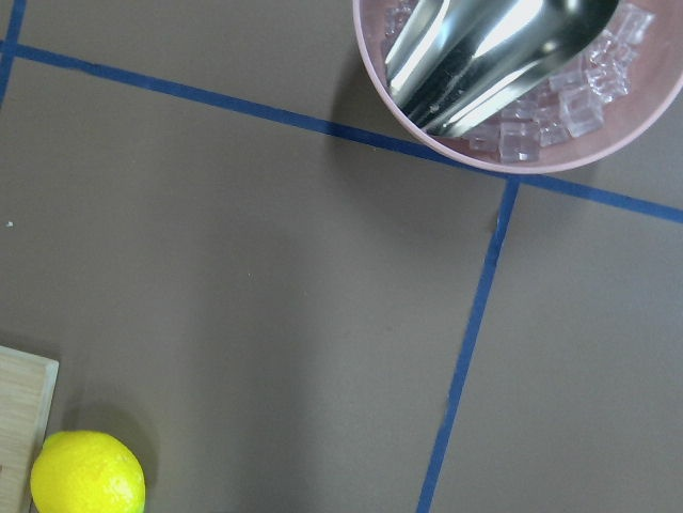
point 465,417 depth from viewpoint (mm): 389
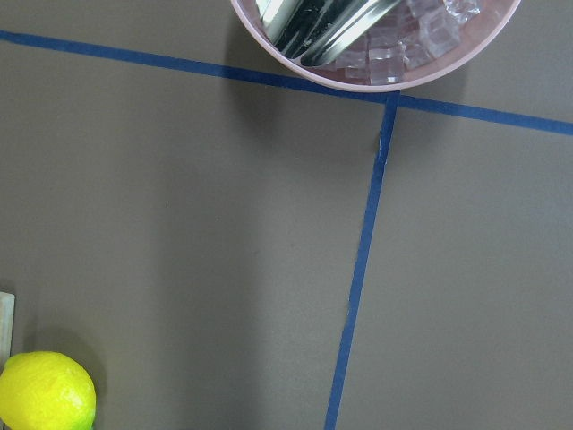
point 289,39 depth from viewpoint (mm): 293
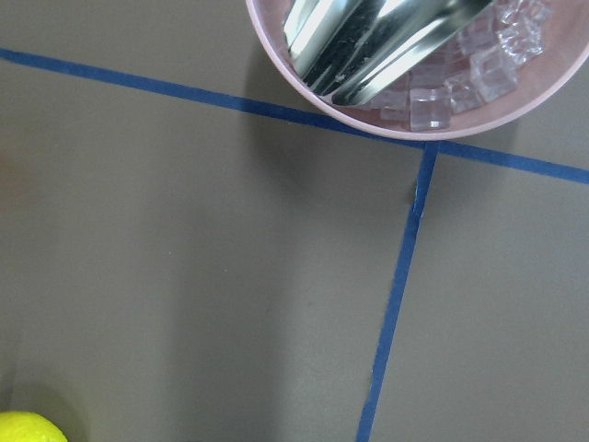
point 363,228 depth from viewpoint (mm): 328
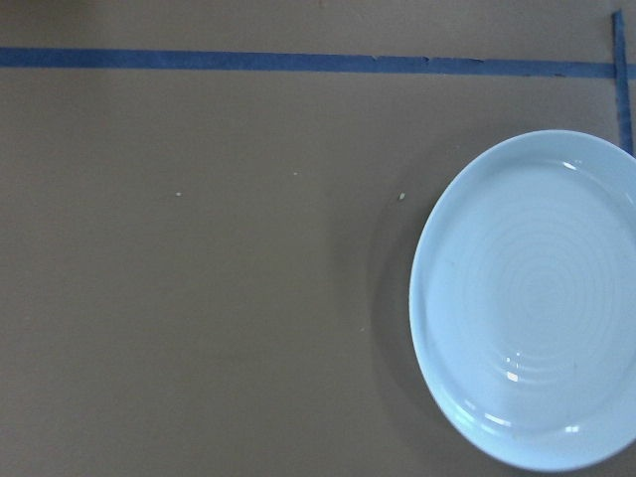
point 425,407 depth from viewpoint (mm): 262
